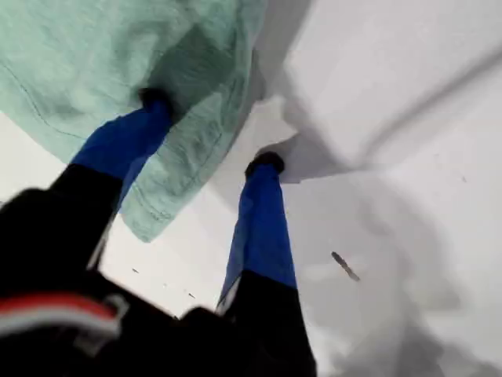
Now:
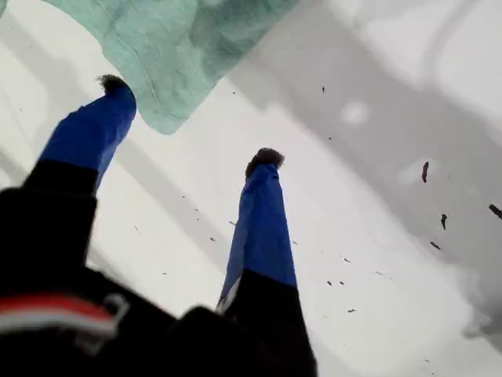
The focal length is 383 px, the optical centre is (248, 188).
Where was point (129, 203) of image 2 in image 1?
out of view
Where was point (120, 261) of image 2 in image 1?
out of view
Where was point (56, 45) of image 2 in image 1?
out of view
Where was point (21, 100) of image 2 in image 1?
out of view
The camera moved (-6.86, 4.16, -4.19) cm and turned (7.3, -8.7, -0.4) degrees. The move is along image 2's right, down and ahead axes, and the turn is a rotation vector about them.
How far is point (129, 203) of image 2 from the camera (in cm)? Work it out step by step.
Same point in image 1: out of view, so can't triangulate
Estimated depth ≈ 31.5 cm
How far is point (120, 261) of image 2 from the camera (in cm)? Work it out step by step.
Same point in image 1: out of view, so can't triangulate
Estimated depth ≈ 37.3 cm
